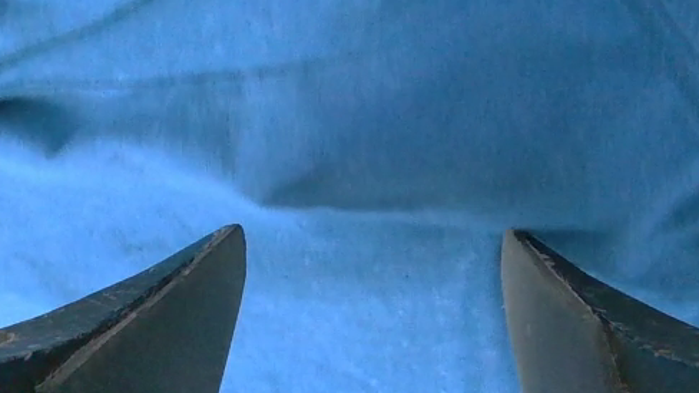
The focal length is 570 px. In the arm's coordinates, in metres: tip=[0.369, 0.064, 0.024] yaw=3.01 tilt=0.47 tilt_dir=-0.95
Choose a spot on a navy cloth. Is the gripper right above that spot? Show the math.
Navy cloth: at (381, 49)
Going straight down, the gripper lands at: (383, 220)
Error right in the picture: about 0.001 m
Error up in the picture: about 0.049 m
Picture right, in the arm's axes = (cos(yaw), sin(yaw)) = (cos(3.01), sin(3.01)) = (-0.991, 0.131)
Picture up, in the arm's axes = (-sin(yaw), cos(yaw)) = (-0.131, -0.991)
Move = error right * picture right + error up * picture up = 0.001 * (-0.991, 0.131) + 0.049 * (-0.131, -0.991) = (-0.007, -0.048) m
Goal = tip + move = (0.369, 0.064) + (-0.007, -0.048) = (0.362, 0.016) m
Length of the move = sqrt((-0.007)^2 + (-0.048)^2) = 0.049 m
Lined up (within 0.02 m)? 0.049 >= 0.02, so no
